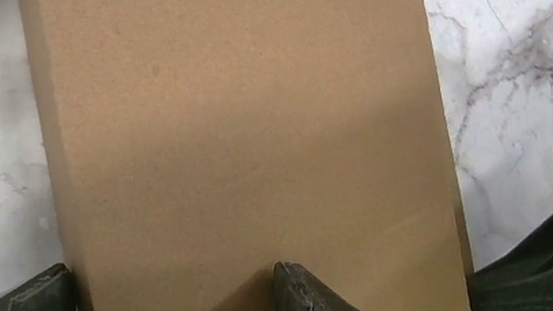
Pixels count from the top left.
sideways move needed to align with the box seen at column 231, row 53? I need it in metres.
right 0.017 m
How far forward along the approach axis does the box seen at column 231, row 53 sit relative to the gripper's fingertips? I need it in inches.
1.8 in
